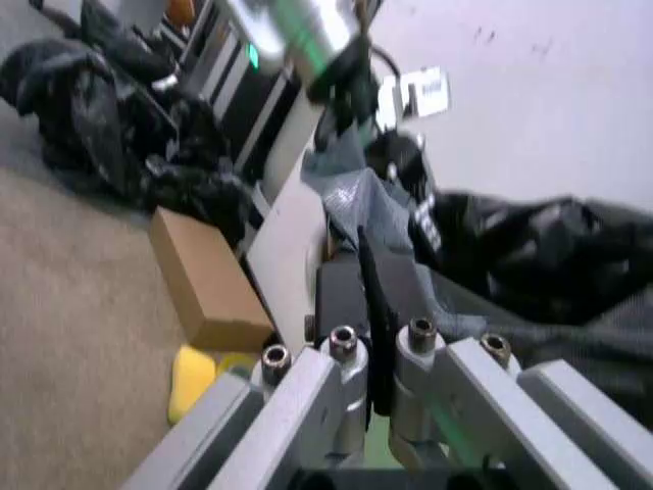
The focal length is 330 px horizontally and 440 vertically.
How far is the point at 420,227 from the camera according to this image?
0.301 metres

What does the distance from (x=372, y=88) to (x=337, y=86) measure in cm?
3.2

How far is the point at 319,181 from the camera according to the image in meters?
0.314

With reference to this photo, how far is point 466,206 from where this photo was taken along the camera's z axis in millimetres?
317

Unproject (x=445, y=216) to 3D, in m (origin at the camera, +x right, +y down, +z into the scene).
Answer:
(0.117, -0.022, 0.316)

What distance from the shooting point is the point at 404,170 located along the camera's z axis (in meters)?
0.279

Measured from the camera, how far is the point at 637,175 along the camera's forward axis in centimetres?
41.9

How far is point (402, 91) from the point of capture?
294 mm

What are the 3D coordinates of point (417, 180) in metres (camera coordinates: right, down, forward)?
(0.083, -0.044, 0.289)

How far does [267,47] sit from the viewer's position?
27.1 cm

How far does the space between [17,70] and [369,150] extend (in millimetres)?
818

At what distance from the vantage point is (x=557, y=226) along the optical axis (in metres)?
0.283

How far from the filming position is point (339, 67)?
273 mm

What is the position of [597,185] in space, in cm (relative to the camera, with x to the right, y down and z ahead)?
(37.2, -6.4, 44.4)
